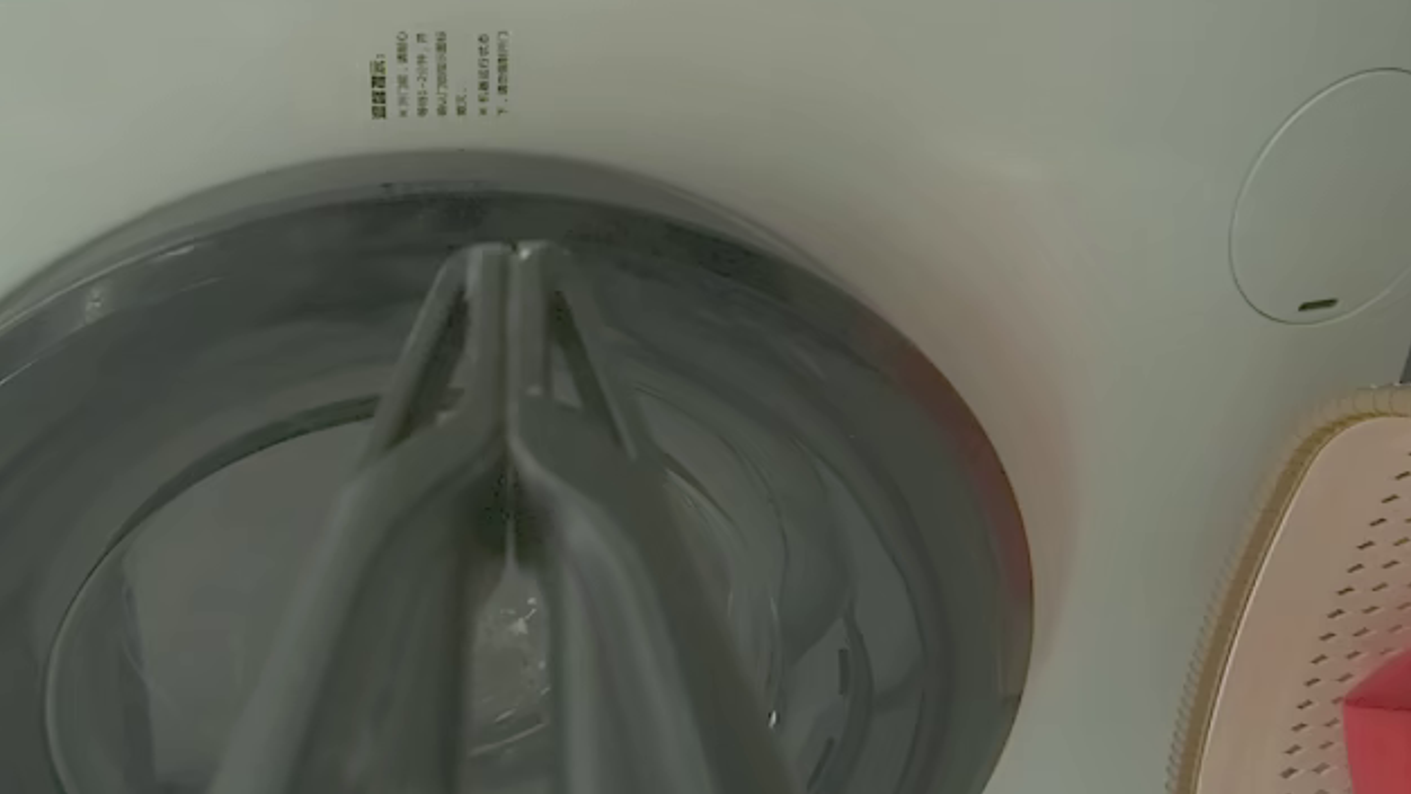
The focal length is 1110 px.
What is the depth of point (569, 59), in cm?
38.2
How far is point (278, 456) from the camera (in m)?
0.427
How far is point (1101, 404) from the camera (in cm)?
45.9
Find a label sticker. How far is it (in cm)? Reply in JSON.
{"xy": [438, 77], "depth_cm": 37.7}
